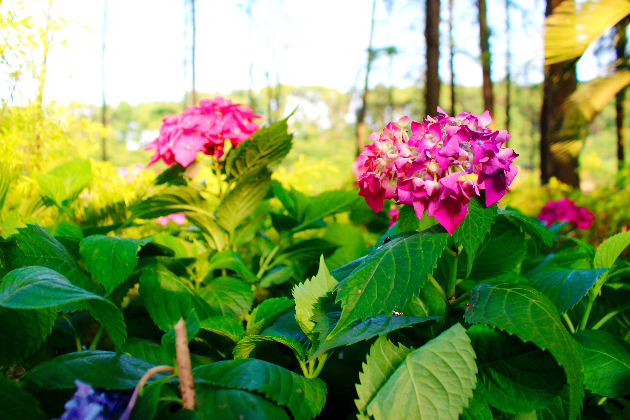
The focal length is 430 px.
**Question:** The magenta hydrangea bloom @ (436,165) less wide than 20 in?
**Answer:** Yep

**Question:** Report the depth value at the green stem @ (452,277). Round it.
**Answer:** 19 in

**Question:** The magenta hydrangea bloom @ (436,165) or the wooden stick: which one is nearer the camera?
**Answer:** The wooden stick

